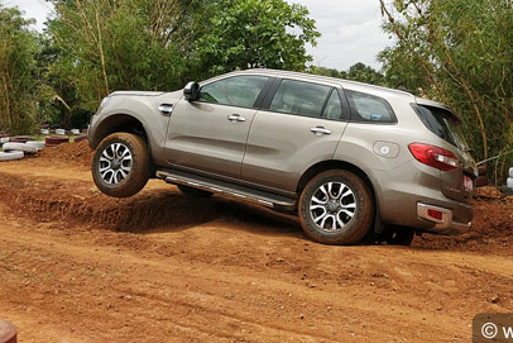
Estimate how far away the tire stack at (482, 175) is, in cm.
857.8
